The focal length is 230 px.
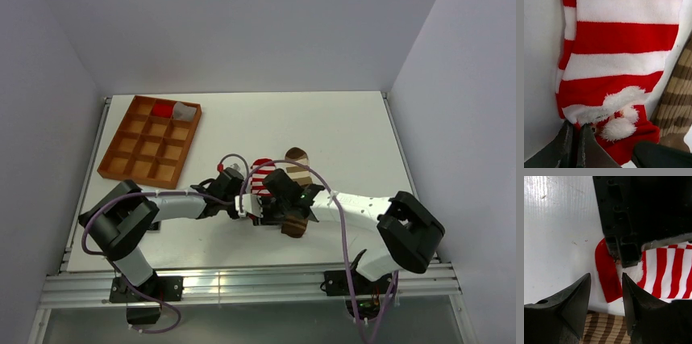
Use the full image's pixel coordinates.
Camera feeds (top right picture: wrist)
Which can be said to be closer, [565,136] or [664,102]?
[565,136]

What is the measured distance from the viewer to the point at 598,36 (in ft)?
0.40

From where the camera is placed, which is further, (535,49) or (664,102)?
(664,102)

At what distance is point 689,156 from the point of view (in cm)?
13.5

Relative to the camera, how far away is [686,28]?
19.1 centimetres

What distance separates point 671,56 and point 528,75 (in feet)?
0.40

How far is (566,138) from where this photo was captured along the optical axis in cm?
10.8

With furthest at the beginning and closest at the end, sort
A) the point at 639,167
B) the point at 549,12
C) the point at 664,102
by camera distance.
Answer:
the point at 664,102 > the point at 639,167 > the point at 549,12

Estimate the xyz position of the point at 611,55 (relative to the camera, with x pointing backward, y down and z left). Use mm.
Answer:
(-128, -15, -1)

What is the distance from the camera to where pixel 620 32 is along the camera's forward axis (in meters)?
0.13

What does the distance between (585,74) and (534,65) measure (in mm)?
27

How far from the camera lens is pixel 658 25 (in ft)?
0.46

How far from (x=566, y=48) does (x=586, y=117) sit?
0.04m

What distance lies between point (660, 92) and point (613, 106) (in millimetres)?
78

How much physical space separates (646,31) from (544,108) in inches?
2.85

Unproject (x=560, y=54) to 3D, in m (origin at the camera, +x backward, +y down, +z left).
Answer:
(-0.124, -0.016, 0.025)

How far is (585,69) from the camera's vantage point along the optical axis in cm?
12.6

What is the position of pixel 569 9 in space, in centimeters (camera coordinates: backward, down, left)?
(-11.2, -3.5, 1.9)

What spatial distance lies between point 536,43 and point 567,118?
4.7 centimetres

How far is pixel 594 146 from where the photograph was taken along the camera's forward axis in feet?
0.33

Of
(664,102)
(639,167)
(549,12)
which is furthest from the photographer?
(664,102)

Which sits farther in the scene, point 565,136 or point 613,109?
point 613,109

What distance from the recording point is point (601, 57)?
0.415 ft
